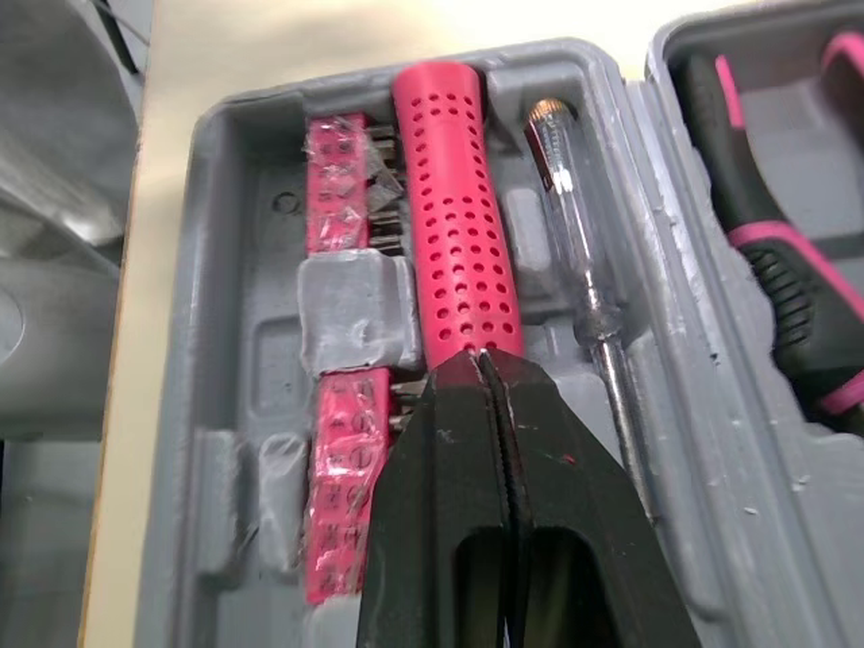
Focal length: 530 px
Could you tell me how far apart the pink handle near (452, 228) and the open tool case near (184, 338) really are? I need it in cm.

7.1 cm

Estimate the pink handle near (452, 228)'s real width, not how big it looks in the image. I need it in cm.

2.2 cm

What's the range from the camera to the open tool case near (184, 338)? I need it in cm.

12.9 cm

